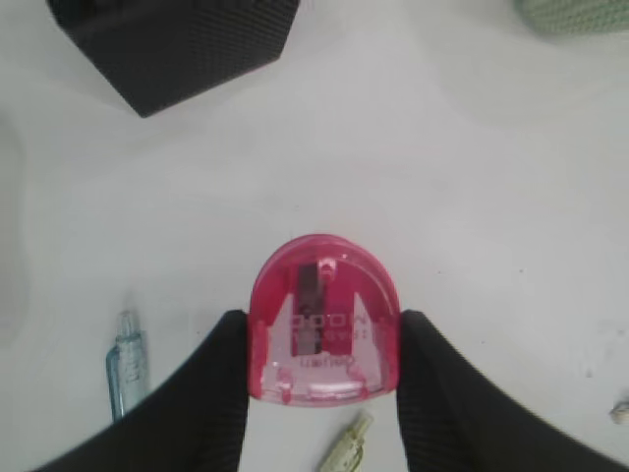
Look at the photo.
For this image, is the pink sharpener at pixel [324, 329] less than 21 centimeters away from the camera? Yes
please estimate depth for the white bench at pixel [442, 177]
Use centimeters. Approx. 25.0 centimeters
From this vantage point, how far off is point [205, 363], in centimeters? Approx. 9.2 centimeters
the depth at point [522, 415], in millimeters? Approx. 75 millimeters
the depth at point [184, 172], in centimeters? Approx. 22.4 centimeters
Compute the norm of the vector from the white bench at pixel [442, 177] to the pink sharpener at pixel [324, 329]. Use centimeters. Approx. 15.5 centimeters
